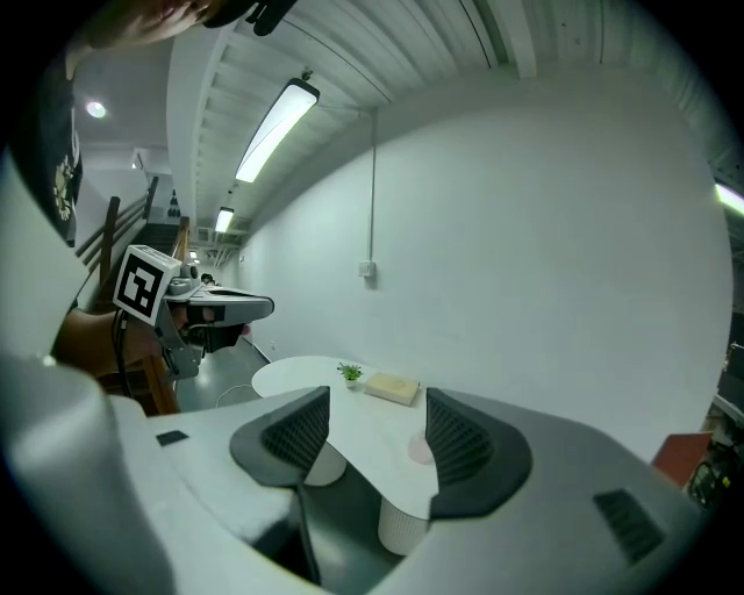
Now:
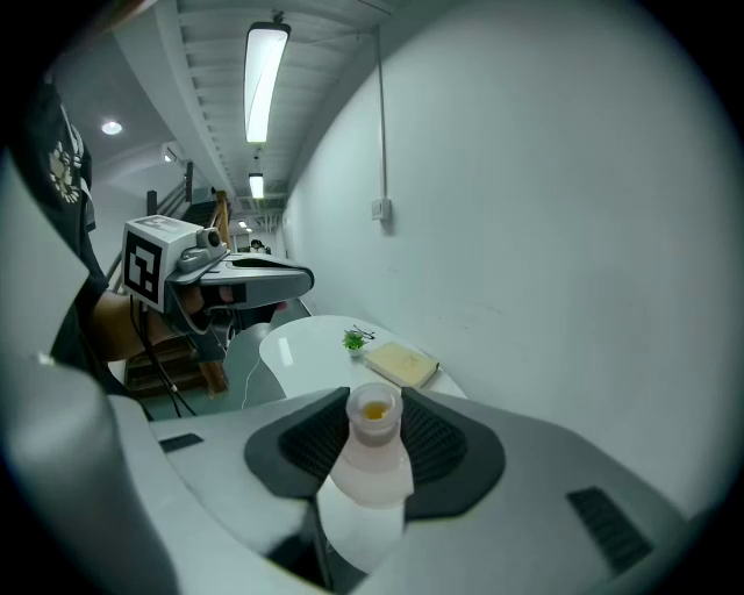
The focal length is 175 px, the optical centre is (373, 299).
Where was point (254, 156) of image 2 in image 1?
[228, 190]
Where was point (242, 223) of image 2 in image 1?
[193, 254]
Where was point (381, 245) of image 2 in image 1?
[364, 297]
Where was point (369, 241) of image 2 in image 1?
[351, 291]
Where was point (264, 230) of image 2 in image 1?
[212, 264]
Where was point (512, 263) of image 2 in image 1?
[462, 309]
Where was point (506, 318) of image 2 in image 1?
[462, 343]
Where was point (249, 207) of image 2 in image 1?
[206, 238]
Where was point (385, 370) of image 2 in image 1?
[384, 391]
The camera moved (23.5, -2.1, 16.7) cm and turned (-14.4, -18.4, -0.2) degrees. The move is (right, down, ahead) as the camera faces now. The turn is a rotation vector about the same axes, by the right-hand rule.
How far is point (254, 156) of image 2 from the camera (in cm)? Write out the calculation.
Match in image 1: (228, 190)
Lens distortion: too large to triangulate
Estimated depth ≈ 175.0 cm
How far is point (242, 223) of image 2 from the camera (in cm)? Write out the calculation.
Match in image 1: (193, 254)
Lens distortion: too large to triangulate
Estimated depth ≈ 373.0 cm
